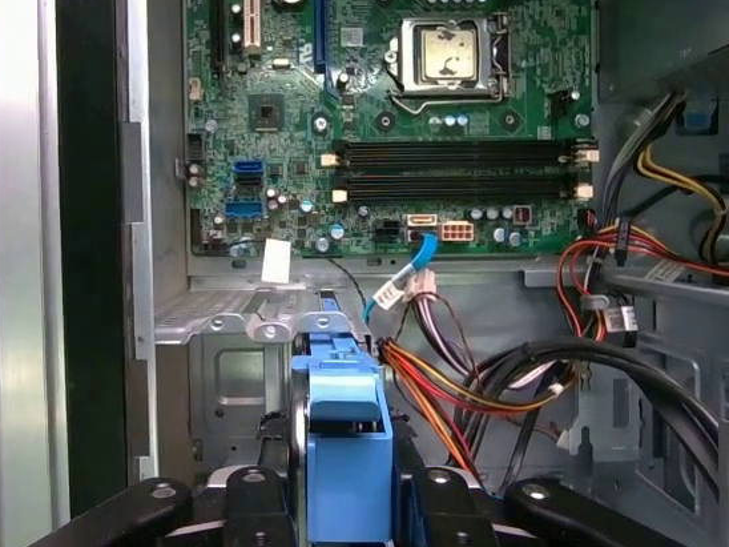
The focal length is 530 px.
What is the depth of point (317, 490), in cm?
12.6
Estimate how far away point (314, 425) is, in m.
0.13
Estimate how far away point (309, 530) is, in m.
0.13
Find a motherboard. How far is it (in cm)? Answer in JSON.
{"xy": [390, 63], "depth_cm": 31.8}
